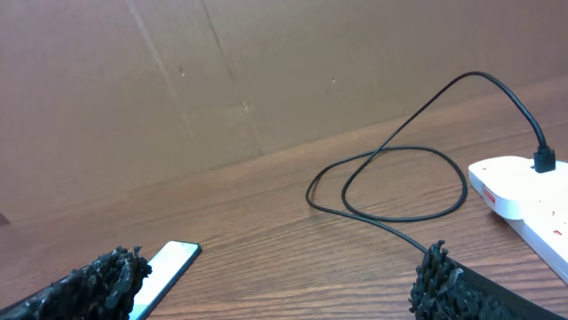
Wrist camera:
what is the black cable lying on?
most of it is lying on a brown wood-grain surface.
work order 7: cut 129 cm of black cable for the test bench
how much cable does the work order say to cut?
it says to cut 129 cm of black cable.
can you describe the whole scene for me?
a wood-grain surface runs up to a plain brown panel at the back. a black cable curls across the middle and plugs into a white object on the right, and a flat white item with a dark edge sits at the lower left. two dark, rough-looking gripper fingers poke in from the bottom corners.
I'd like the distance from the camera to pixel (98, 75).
Somewhere near 0.62 meters.
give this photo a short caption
black cable looped on a wooden surface
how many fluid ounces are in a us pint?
16 fluid ounces
